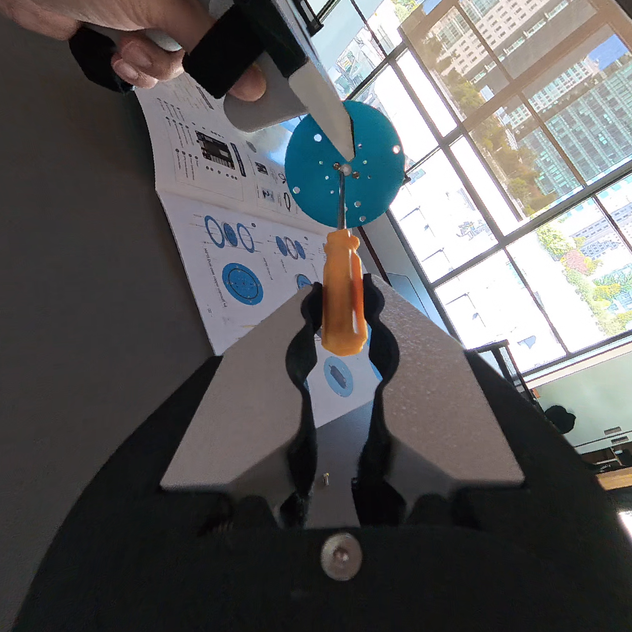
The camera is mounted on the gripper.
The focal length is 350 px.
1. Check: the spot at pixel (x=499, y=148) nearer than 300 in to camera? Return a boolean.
True
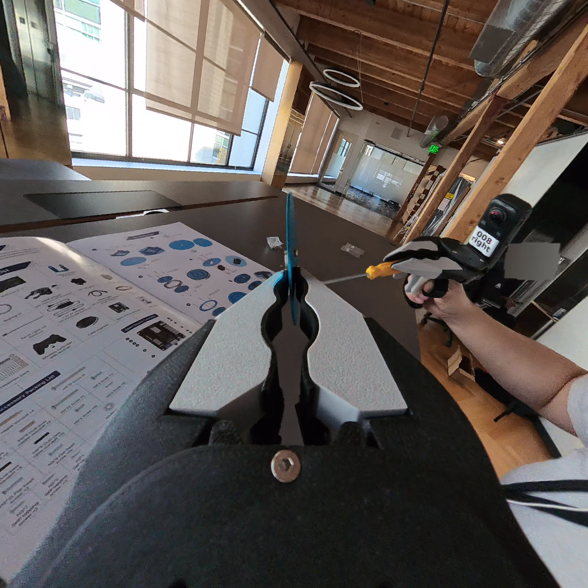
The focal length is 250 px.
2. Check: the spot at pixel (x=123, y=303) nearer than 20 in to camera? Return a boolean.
True
